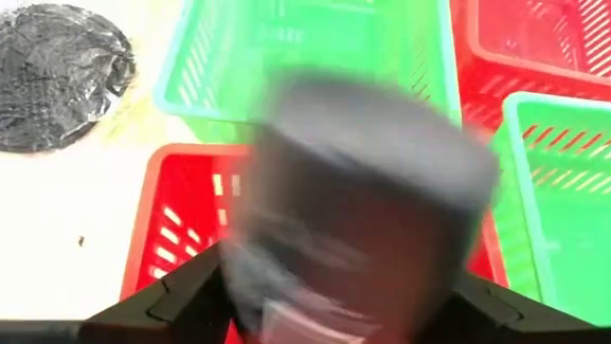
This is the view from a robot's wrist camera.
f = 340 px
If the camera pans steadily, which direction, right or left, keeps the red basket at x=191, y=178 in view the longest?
left
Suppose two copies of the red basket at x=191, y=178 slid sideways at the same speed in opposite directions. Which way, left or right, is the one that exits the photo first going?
left
